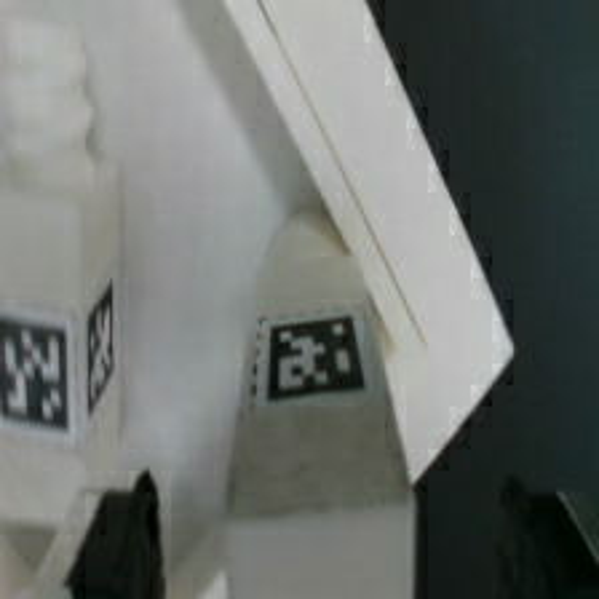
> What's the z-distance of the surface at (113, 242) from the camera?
143 millimeters
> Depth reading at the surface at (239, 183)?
146 millimeters
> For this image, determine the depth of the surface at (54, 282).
122 millimeters
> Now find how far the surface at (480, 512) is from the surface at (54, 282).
166 millimeters
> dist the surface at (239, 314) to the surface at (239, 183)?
28 millimeters
